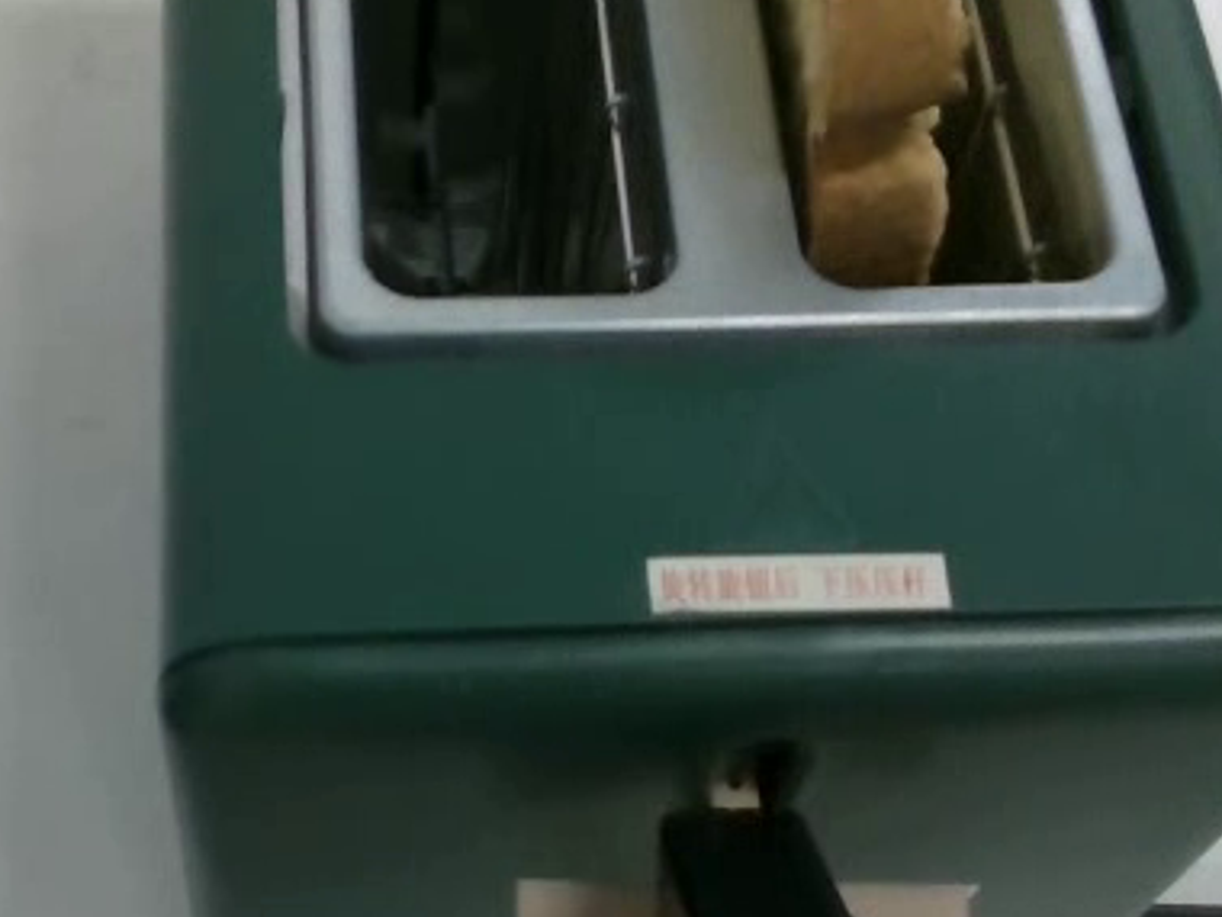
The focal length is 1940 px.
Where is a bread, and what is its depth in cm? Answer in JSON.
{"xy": [876, 175], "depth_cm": 21.4}
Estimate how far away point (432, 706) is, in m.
0.193
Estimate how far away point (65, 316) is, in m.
0.398
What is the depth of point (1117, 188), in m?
0.217
